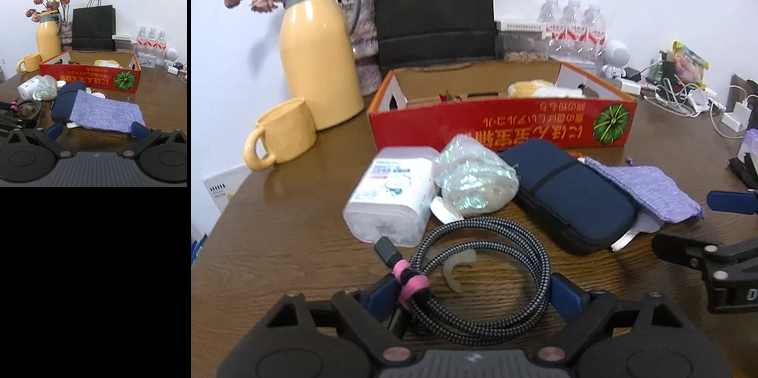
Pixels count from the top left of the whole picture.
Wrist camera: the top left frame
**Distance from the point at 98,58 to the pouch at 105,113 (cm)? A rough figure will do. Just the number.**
37

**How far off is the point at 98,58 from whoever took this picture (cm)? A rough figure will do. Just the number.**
49

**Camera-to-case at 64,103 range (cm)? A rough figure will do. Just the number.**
20

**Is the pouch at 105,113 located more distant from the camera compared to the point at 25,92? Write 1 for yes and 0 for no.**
0

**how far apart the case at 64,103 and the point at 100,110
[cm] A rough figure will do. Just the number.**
7

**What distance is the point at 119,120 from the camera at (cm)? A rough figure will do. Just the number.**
18

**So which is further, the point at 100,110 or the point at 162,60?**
point at 162,60

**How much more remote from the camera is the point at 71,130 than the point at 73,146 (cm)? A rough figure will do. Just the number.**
3

